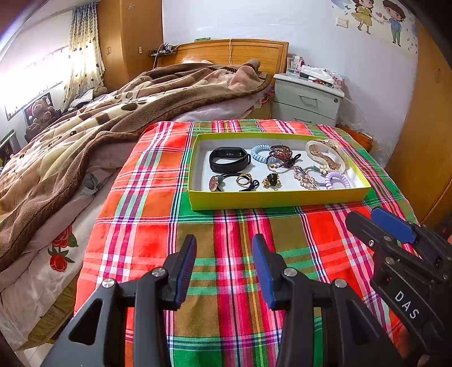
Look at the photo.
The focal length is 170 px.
The black wristband at x=225, y=152 is roughly 7 cm across.
Between the black wristband at x=225, y=152 and the plaid cloth, the more distant from the lens is the black wristband.
The segment joining the plaid cloth at x=225, y=324 and the black wristband at x=225, y=152 has a length of 25 cm.
